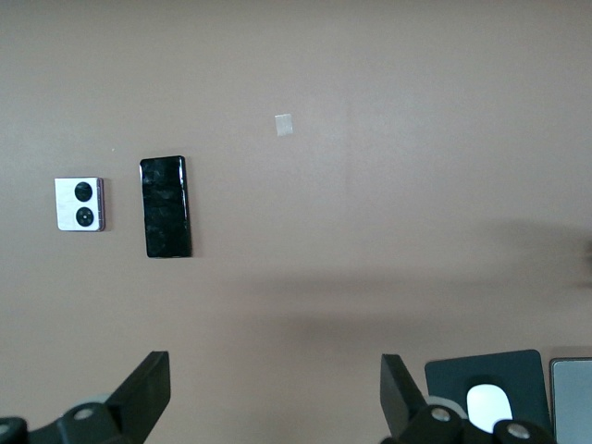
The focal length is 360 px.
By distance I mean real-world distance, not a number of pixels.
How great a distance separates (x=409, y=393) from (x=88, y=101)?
2.103ft

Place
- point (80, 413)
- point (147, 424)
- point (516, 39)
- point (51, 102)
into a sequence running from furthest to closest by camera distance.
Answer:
point (51, 102) > point (516, 39) > point (147, 424) > point (80, 413)

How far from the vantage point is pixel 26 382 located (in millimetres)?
631

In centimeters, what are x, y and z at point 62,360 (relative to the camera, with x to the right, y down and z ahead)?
(-41.1, 23.4, 61.8)

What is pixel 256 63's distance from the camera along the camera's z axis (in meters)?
0.528

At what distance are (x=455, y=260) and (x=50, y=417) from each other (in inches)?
28.95

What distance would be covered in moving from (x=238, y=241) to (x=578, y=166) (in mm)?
491

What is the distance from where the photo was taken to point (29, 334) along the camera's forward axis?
622 mm

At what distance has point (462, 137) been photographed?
1.637 feet

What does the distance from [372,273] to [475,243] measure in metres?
0.152

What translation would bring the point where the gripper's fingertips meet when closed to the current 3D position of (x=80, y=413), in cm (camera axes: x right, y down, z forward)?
(-5.4, -0.7, -5.9)

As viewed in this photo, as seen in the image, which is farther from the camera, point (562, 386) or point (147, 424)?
point (562, 386)

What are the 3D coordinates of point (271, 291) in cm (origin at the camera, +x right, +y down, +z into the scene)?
(-4.2, 10.2, 55.6)

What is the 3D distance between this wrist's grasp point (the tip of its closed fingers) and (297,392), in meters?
0.448

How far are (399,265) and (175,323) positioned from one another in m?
0.367

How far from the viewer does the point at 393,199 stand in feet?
1.703

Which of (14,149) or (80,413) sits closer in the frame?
(80,413)

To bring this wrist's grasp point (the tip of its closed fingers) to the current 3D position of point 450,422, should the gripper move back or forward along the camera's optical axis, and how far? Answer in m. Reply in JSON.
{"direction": "back", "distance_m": 0.065}

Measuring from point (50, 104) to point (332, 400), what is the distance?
658 millimetres

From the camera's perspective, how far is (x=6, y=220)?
61.0 centimetres

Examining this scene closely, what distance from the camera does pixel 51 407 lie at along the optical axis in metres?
0.629

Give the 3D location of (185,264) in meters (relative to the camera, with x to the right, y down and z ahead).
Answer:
(-0.181, 0.061, 0.572)

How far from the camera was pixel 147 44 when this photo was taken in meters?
0.548

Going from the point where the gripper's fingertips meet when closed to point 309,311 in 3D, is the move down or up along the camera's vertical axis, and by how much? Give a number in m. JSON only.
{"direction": "down", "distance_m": 0.069}

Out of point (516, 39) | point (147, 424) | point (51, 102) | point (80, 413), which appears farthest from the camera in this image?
point (51, 102)

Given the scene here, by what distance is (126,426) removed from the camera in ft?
0.377

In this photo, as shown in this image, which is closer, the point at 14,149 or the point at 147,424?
the point at 147,424
